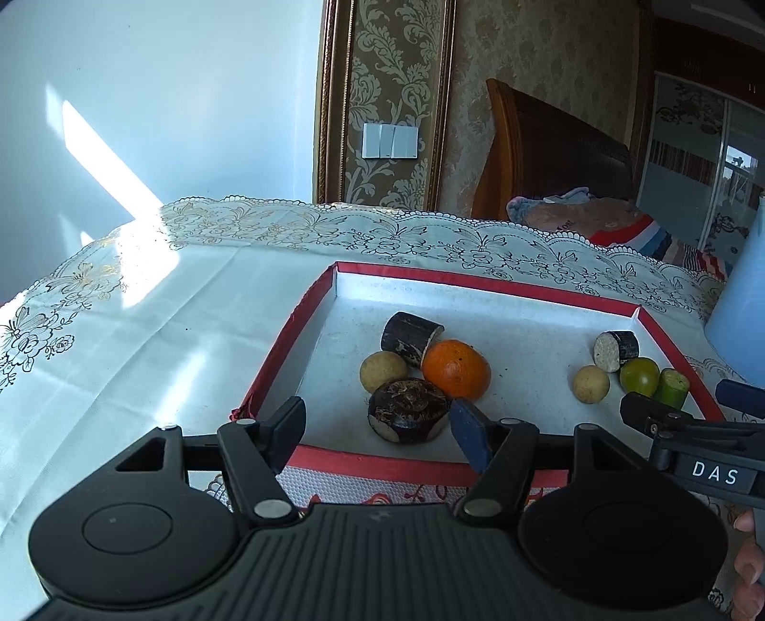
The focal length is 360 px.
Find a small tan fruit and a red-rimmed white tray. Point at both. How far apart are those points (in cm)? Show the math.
Small tan fruit: pixel (383, 372), depth: about 21.2 cm
Red-rimmed white tray: pixel (306, 310), depth: about 25.4 cm
Difference in the image plane: about 6.6 cm
Depth difference = 25.4 - 21.2 = 4.2 cm
Straight-line distance = sqrt(difference in the image plane^2 + depth difference^2) = sqrt(6.6^2 + 4.2^2) = 7.8 cm
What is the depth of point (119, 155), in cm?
54.1
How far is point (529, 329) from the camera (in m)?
0.299
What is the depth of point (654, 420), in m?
0.133
